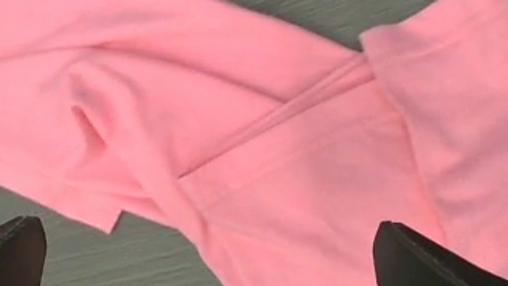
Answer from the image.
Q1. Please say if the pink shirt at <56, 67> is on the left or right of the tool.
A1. Left.

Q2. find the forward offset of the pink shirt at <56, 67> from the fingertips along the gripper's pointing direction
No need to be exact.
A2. Approximately 22 centimeters.

